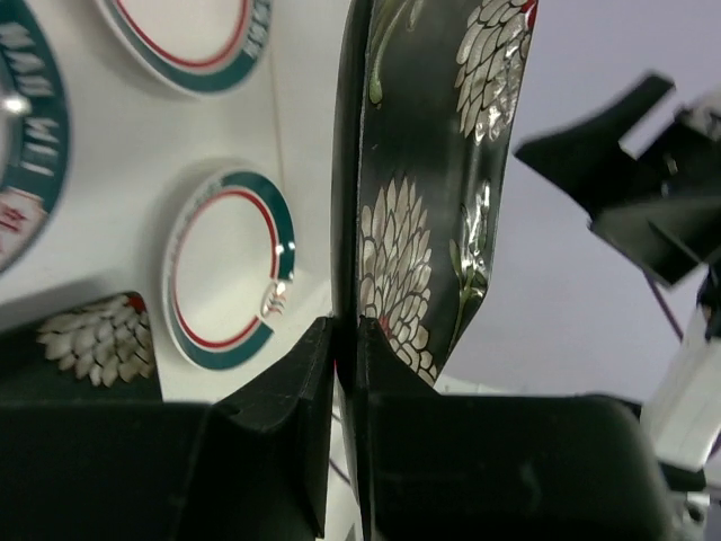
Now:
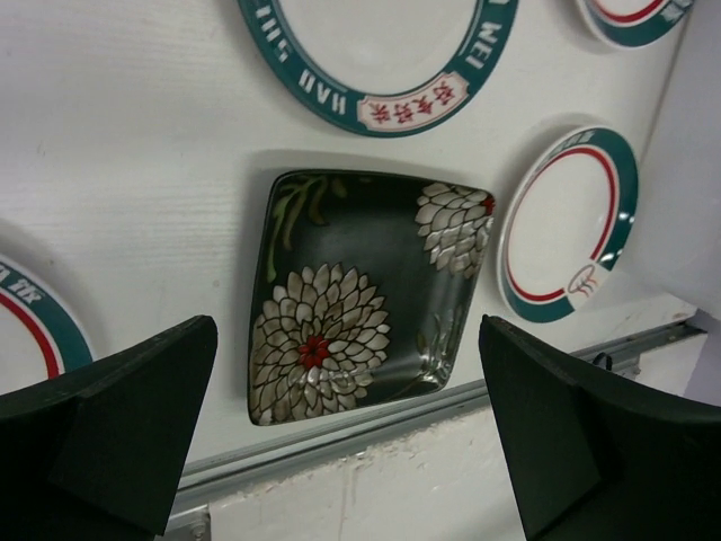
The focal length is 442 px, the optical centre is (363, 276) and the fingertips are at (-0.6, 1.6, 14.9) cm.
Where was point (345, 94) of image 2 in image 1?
out of view
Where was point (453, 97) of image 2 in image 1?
[27, 219]
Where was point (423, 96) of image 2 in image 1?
out of view
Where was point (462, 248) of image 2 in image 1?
[126, 353]
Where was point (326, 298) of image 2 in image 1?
out of view
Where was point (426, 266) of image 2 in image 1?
[91, 393]
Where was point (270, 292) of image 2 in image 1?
out of view
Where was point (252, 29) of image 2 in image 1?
out of view
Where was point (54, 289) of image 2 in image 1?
out of view
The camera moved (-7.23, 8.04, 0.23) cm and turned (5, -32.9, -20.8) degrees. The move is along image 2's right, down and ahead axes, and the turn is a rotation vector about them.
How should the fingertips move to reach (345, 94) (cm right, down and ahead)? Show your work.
Same point in image 1: out of view, so can't triangulate
Depth by eye ≈ 27.7 cm
Right of the camera = (x - centre x) · depth / focal length = (345 - 363) · 27.7 / 442 = -1.1 cm
Down from the camera = (y - centre y) · depth / focal length = (94 - 276) · 27.7 / 442 = -11.4 cm
Offset = (right, down, depth) - fingertips = (-1.1, -11.4, 27.7) - (-0.6, 1.6, 14.9) = (-0.5, -13.0, 12.8) cm
Between the fingers? no
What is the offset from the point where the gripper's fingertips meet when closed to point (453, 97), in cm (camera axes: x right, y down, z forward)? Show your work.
Same point in image 1: (27, 219)
Lens distortion: small
Corrected for the turn = (27, 219) rotated by (-5, 32.9, 20.8) degrees = (352, 214)
Disparity in y = 214 - 97 = 117 px
Pixels from centre = 214 - 276 = -62 px
Depth = (focal length · move down - pixels from centre · move ahead) / disparity = (442 · 8.04 - (-62) · 0.23) / 117 = (3553.68 - (-14.26)) / 117 = 3567.94 / 117 = 30.5 cm
Right of the camera = (x - centre x) · depth / focal length = (453 - 363) · 30.5 / 442 = 6.2 cm
Down from the camera = (y - centre y) · depth / focal length = (97 - 276) · 30.5 / 442 = -12.4 cm
Offset = (right, down, depth) - fingertips = (6.2, -12.4, 30.5) - (-0.6, 1.6, 14.9) = (6.8, -14.0, 15.6) cm
Between the fingers? no
